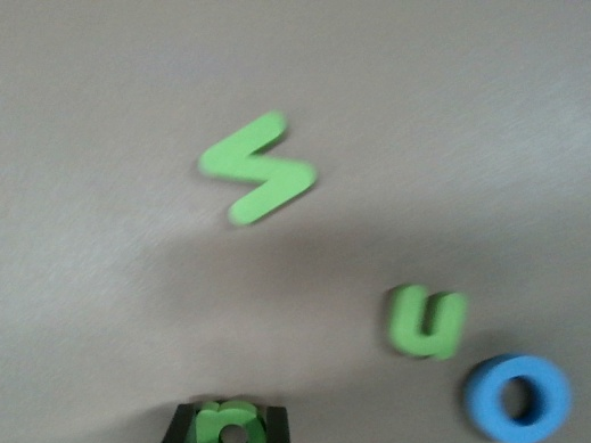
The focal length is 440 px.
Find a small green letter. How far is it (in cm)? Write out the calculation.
Pixel: (426, 322)
Endpoints: (387, 316), (463, 328)
Size in the image = sqrt((463 - 387)^2 + (328 - 316)^2) = 77 px
Real size ≈ 2.6 cm
Depth = focal length * real size / size in the image = 440 * 2.6 / 77 = 14.9 cm
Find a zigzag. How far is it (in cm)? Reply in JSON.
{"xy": [281, 178], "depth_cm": 15.3}
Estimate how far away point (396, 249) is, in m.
0.161
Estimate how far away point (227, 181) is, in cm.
16.0
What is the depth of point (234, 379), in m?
0.164
